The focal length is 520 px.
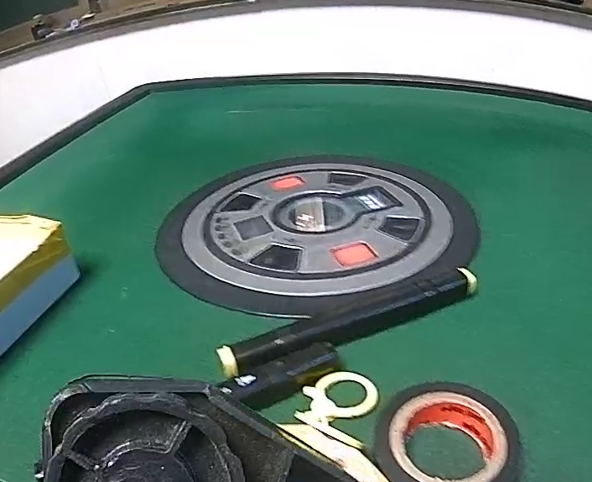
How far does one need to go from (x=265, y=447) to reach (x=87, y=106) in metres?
1.715

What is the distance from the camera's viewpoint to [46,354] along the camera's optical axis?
0.839 ft

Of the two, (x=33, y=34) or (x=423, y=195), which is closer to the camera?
(x=423, y=195)

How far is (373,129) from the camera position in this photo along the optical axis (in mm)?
513

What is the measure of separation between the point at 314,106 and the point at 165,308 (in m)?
0.390

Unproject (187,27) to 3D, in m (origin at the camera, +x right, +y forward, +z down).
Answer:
(-0.276, 1.384, -0.630)

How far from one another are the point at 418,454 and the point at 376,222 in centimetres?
18.3

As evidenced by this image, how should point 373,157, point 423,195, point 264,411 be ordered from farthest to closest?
point 373,157 > point 423,195 > point 264,411

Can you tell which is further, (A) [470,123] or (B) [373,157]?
(A) [470,123]

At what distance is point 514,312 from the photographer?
0.259 m

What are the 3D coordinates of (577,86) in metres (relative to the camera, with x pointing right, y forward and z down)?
(0.729, 1.149, -0.435)

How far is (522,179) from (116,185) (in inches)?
14.02

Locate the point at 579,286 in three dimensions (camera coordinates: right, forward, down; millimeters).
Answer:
(171, 276, 16)

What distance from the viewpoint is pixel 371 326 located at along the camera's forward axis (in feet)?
0.818

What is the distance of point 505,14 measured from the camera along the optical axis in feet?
3.709

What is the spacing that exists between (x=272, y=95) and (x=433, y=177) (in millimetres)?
327

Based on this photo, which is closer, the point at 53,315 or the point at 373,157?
the point at 53,315

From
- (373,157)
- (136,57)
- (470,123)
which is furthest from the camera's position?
(136,57)

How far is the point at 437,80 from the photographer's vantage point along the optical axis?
666mm

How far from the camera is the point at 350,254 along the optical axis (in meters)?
0.314

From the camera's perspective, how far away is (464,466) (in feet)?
0.590

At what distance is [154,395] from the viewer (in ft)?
0.299

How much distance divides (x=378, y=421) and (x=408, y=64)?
1.247 m
